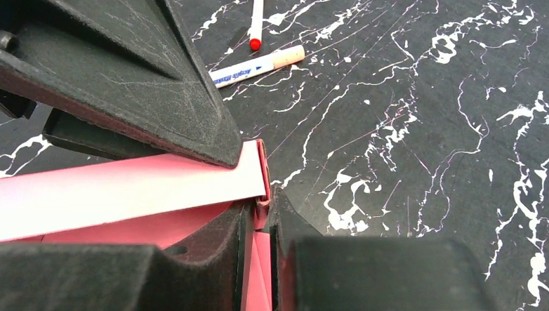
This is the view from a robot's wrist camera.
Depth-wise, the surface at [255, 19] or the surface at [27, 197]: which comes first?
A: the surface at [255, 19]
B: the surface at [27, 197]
B
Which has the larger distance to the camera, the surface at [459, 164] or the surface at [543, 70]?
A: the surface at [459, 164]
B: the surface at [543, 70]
B
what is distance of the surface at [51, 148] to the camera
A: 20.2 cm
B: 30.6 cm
A
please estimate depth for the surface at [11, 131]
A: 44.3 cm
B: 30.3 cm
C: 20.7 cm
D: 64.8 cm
C
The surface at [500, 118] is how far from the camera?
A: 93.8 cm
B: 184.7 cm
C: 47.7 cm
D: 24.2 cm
D
